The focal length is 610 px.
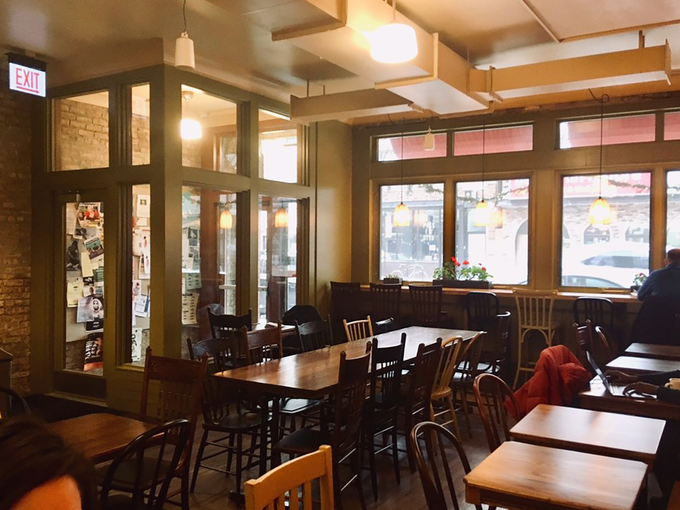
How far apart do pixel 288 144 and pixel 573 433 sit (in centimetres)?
516

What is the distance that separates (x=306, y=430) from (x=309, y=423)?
176 cm

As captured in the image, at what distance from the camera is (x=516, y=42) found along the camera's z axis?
5.16 meters

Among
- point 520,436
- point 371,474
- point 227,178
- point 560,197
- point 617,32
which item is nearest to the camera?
point 520,436

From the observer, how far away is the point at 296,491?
178 cm

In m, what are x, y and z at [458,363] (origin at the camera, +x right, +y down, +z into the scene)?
(1.00, 0.91, 5.18)

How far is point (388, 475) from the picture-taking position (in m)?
4.11

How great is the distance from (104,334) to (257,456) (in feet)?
8.03

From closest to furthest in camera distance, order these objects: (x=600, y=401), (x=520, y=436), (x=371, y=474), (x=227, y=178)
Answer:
(x=520, y=436)
(x=600, y=401)
(x=371, y=474)
(x=227, y=178)

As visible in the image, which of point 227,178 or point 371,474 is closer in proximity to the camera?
point 371,474

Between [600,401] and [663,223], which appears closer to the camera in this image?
[600,401]

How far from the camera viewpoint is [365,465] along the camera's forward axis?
434 cm

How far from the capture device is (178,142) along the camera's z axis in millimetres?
5391

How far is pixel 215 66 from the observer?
568cm

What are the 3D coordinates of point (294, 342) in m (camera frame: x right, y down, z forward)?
(-0.43, 0.82, 5.78)

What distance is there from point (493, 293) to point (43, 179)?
4748 millimetres

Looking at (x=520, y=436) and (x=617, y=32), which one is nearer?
(x=520, y=436)

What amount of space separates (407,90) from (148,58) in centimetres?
226

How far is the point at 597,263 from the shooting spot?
692 cm

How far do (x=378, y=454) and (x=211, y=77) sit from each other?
367cm

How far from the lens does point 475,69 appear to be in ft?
18.1

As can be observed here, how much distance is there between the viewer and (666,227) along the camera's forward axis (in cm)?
660

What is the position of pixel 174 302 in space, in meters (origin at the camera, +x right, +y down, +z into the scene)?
(-1.45, 0.42, 5.38)
